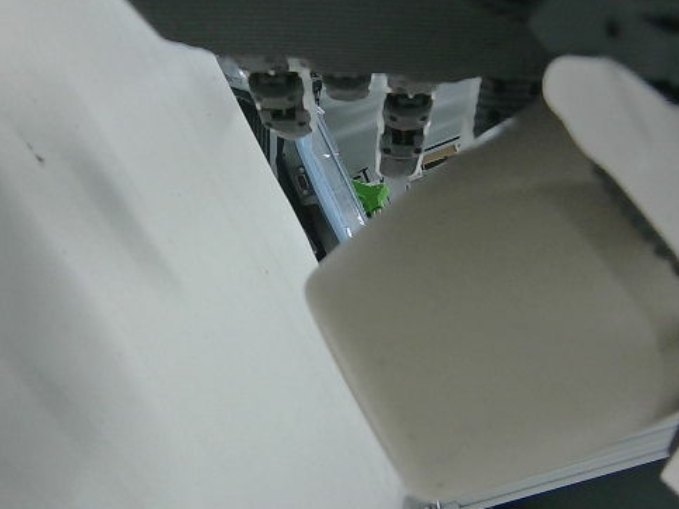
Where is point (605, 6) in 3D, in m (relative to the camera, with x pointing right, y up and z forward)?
(0.028, 0.026, 0.068)

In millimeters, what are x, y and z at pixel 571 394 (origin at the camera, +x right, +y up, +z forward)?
(38, -23, 108)

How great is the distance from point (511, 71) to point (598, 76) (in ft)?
0.045

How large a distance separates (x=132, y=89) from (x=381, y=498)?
0.389 metres

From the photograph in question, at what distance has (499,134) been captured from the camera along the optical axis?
0.112 meters

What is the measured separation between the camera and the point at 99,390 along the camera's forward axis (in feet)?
0.792

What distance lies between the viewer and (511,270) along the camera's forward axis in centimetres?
10.7

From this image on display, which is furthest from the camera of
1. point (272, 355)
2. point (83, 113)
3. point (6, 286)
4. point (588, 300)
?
point (272, 355)

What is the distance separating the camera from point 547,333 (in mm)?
107

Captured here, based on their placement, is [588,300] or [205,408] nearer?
[588,300]

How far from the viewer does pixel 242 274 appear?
421 millimetres

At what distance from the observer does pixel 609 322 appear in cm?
10.4

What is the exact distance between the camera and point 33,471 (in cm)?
19.7

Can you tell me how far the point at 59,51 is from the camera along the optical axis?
11.70 inches

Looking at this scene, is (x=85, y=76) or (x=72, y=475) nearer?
(x=72, y=475)

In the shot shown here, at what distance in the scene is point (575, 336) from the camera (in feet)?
0.347

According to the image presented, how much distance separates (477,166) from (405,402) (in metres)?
0.043

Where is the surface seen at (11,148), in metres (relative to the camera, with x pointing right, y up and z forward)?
(-0.122, 0.039, 0.240)

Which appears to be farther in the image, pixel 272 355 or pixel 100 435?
pixel 272 355

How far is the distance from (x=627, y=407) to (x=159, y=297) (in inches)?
9.46

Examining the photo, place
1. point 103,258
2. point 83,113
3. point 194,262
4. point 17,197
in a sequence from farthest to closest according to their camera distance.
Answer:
point 194,262, point 83,113, point 103,258, point 17,197

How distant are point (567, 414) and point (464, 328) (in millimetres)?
22

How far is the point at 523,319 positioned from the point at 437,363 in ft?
0.054
